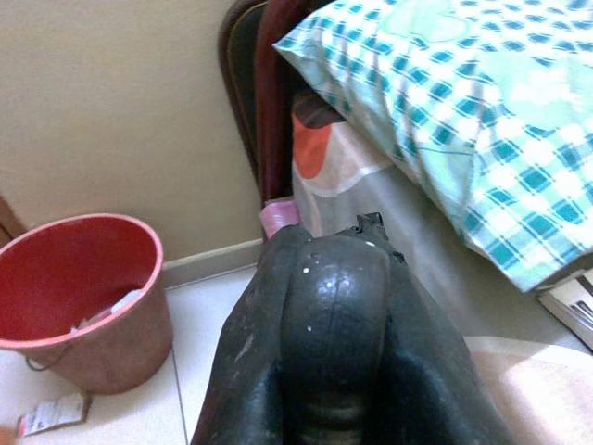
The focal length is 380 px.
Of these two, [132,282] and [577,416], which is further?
[132,282]

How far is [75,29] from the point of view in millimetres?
529

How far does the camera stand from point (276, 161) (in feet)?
2.10

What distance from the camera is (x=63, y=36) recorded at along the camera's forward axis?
0.53 metres

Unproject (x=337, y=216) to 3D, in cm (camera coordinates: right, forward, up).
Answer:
(4.9, 46.9, 0.3)

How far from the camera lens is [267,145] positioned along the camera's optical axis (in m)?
0.62

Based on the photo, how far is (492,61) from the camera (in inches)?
12.29

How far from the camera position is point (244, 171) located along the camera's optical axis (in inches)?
31.03

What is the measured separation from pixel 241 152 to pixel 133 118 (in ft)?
0.68

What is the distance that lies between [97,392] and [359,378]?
0.87 metres

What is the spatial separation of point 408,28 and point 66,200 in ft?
2.18

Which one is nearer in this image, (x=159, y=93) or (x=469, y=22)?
(x=469, y=22)

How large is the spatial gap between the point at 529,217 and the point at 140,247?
2.300 feet

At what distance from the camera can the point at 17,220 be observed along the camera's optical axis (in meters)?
0.70

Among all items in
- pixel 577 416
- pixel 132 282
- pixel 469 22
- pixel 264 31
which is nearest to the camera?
pixel 577 416

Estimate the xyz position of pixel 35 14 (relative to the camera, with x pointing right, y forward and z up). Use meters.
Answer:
(-0.354, 0.504, 0.275)

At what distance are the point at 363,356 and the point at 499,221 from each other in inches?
9.03

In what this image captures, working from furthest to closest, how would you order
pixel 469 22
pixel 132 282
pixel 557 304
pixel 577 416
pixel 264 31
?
pixel 132 282 > pixel 264 31 > pixel 469 22 > pixel 557 304 > pixel 577 416

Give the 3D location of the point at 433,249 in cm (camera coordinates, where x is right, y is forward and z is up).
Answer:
(12.0, 33.4, -2.8)

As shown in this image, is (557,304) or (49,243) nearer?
(557,304)

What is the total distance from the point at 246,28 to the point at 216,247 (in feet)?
1.70

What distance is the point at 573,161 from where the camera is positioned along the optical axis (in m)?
0.26

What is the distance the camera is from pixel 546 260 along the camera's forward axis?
0.23 meters
